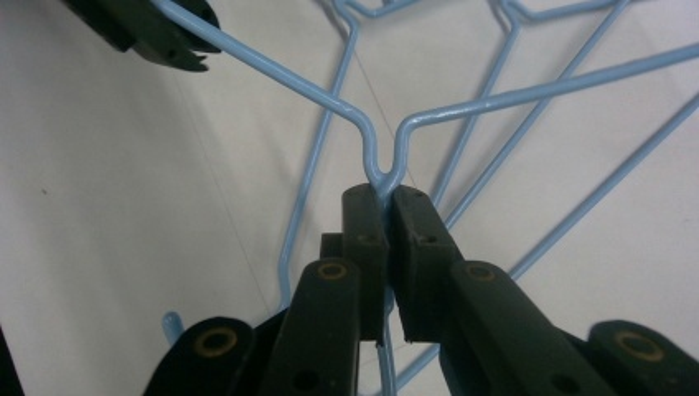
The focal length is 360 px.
Input: Range to the spot at (696, 248)?
(1) 20.0 centimeters
(2) 34.8 centimeters
Output: 1
Input: what depth is the spot at (495, 22) at
(1) 20.4 centimeters
(2) 2.5 centimeters
(3) 5.0 centimeters
(4) 10.1 centimeters
Output: 1
Input: camera to the spot at (51, 185) distance pls
(1) 9.8 centimeters
(2) 5.7 centimeters
(3) 3.4 centimeters
(4) 16.8 centimeters
Output: 4
Input: How far is the spot at (426, 254) from where the picture was taken?
(1) 2.2 centimeters
(2) 1.3 centimeters
(3) 7.2 centimeters
(4) 4.0 centimeters
Output: 3
Input: The spot at (343, 96) — depth?
(1) 18.9 centimeters
(2) 11.7 centimeters
Output: 1
Input: Is the spot at (513, 230) more distant from the camera than 36 centimeters?
(1) Yes
(2) No
Output: 2
Input: camera to the spot at (464, 309) distance pls
(1) 25.8 centimeters
(2) 6.2 centimeters
(3) 12.6 centimeters
Output: 2
Input: Length of the straight line joining the spot at (51, 185) and the spot at (696, 248)?
(1) 33.9 centimeters
(2) 48.4 centimeters
Output: 1
